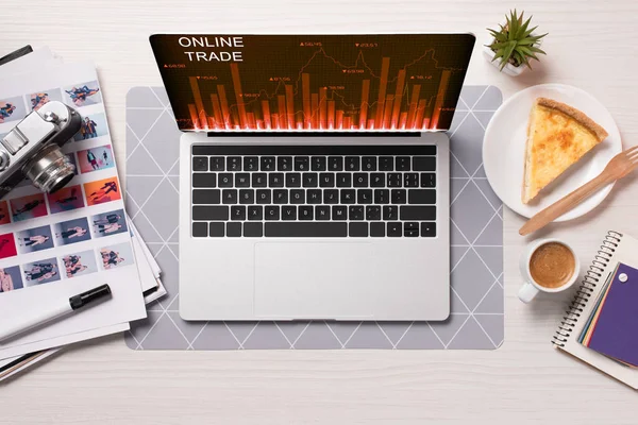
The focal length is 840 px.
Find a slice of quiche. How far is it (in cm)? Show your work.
Position in the image: (555, 142)
Endpoints: (522, 199), (575, 108)
Size in pixels = sqrt((575 - 522)**2 + (199 - 108)**2) = 105 px
Physical size ~ 11.8 cm
Distance = focal length * physical size / size in pixels = 840 * 11.8 / 105 = 94.4 cm
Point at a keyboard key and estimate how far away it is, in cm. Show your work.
Position in the image: (306, 230)
Endpoints: (264, 230), (347, 230)
Size in pixels = 347 - 264 = 83 px
Physical size ~ 9.3 cm
Distance = focal length * physical size / size in pixels = 840 * 9.3 / 83 = 94.1 cm
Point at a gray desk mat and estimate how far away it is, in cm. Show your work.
Position in the image: (322, 335)
Endpoints: (140, 233), (501, 265)
Size in pixels = sqrt((501 - 140)**2 + (265 - 233)**2) = 362 px
Physical size ~ 41.4 cm
Distance = focal length * physical size / size in pixels = 840 * 41.4 / 362 = 96.1 cm
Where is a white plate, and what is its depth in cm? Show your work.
Position in the image: (515, 151)
Endpoints: (483, 160), (620, 139)
Size in pixels = sqrt((620 - 483)**2 + (160 - 139)**2) = 139 px
Physical size ~ 15.7 cm
Distance = focal length * physical size / size in pixels = 840 * 15.7 / 139 = 94.9 cm
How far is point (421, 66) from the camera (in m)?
0.834
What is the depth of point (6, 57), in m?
0.947
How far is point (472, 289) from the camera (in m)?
0.957
